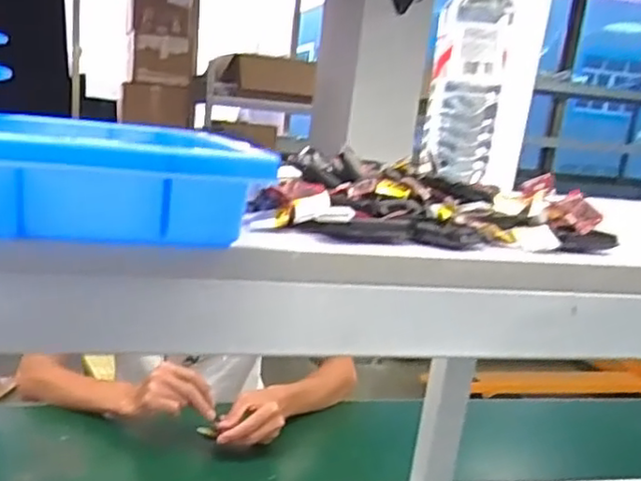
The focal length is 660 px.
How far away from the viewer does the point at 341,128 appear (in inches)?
106.02

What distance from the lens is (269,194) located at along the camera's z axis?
1.249 ft

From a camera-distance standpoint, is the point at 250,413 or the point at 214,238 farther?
the point at 250,413

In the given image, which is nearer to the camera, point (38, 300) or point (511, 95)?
point (38, 300)

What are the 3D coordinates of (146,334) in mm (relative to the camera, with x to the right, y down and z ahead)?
(-84, 45, 309)

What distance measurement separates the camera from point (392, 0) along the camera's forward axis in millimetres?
2559

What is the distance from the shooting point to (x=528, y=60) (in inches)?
31.47

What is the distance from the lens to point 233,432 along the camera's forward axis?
0.89 m

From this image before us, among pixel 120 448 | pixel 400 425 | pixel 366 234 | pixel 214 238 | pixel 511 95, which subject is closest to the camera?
pixel 214 238

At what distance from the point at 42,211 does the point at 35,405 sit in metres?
0.82

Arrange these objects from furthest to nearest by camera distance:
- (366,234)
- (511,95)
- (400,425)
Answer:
(400,425) → (511,95) → (366,234)

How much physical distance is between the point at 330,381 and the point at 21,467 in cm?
50.5

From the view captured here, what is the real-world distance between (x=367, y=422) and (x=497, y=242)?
0.73m

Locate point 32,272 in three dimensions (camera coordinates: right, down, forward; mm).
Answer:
(-132, 14, 292)

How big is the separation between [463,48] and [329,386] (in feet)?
2.03

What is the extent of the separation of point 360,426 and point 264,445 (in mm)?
201

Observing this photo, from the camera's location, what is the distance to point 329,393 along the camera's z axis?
1081 mm

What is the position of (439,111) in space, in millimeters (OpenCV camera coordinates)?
(104, -112, 634)

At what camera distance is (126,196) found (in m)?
0.28

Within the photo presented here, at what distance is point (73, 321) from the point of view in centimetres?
29.9

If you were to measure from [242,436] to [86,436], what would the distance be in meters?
0.23

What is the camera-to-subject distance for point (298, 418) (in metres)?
1.10

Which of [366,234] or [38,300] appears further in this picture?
[366,234]
